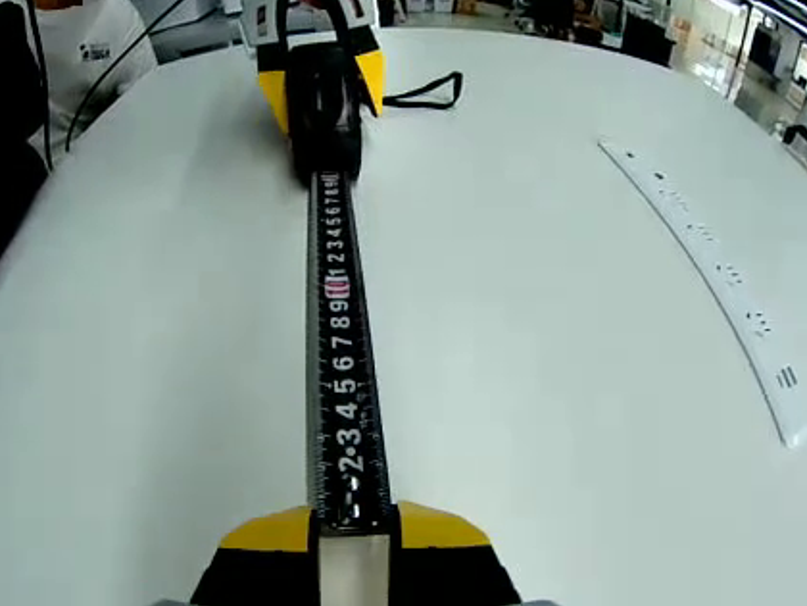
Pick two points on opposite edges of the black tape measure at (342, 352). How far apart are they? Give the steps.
Real size: about 2.5 cm
Edge pixels: (308, 353), (371, 352)
Apparent size = sqrt((371 - 308)^2 + (353 - 352)^2) = 63 px
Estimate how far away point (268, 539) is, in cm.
8.2
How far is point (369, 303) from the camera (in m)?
0.194
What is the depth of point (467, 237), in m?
0.220
